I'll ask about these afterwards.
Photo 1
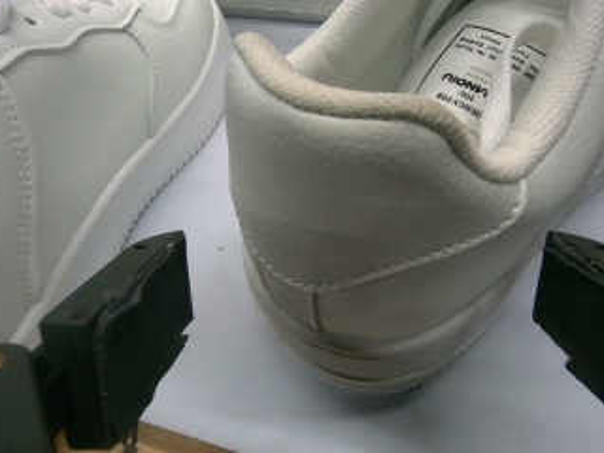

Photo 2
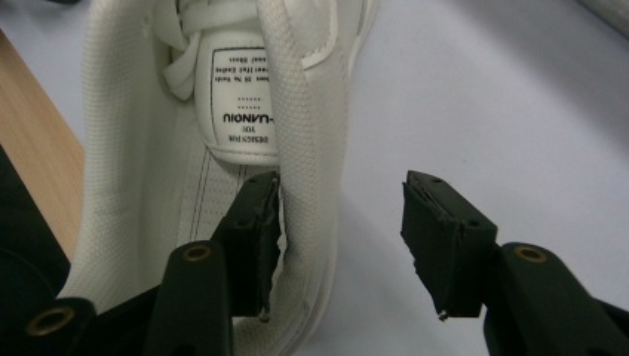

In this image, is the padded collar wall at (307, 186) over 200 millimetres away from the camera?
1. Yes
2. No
2.
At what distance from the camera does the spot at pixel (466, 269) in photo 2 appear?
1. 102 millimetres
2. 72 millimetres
2.
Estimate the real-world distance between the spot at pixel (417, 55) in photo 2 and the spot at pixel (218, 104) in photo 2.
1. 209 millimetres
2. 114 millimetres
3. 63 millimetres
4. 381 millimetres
2.
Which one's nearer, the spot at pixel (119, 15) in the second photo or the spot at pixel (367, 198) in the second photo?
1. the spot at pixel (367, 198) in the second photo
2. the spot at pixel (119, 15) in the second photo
2.
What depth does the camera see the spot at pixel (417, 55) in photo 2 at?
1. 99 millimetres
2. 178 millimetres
2.
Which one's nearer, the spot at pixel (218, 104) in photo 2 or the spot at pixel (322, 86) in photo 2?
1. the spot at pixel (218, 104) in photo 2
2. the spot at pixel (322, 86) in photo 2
2.
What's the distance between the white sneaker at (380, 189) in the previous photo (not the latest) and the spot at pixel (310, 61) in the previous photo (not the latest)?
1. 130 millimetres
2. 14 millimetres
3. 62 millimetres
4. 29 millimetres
3.
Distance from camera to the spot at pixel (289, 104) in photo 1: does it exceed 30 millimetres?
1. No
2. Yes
2.
